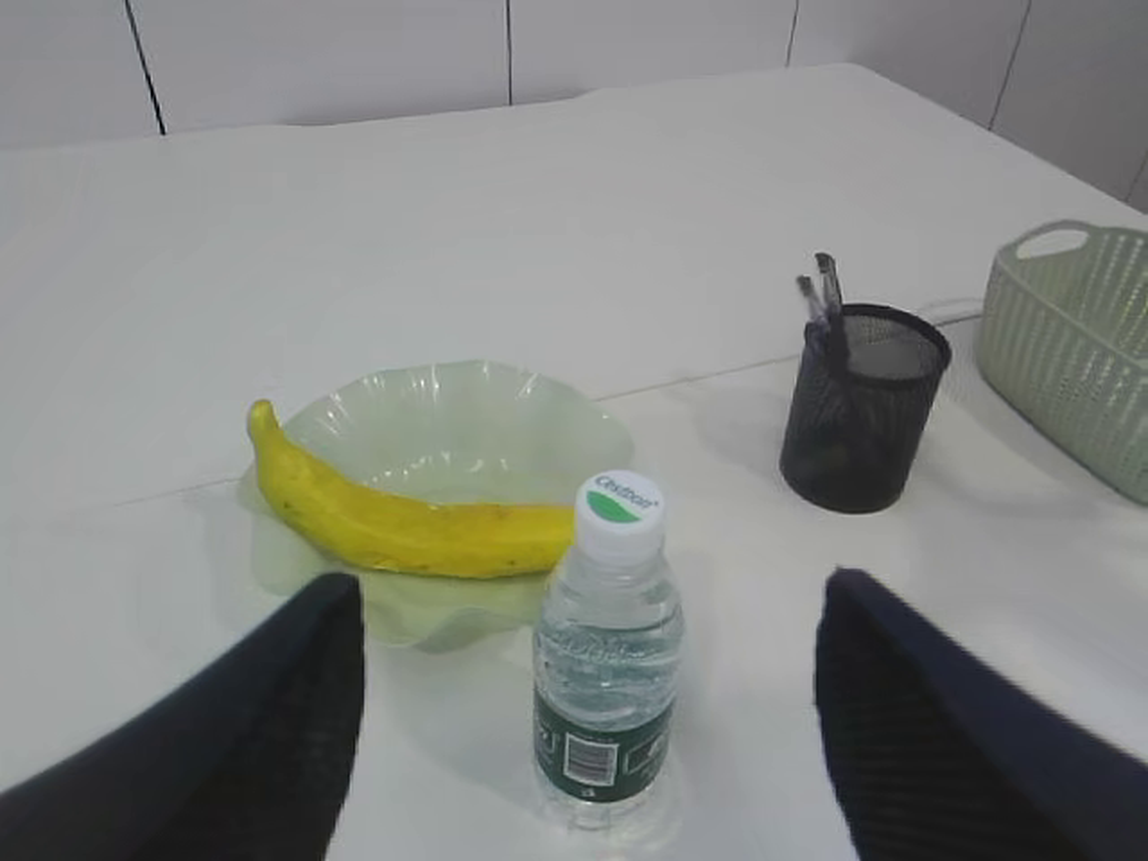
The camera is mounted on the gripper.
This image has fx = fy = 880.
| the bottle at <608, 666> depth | 32.8 centimetres |
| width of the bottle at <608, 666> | 5.6 centimetres |
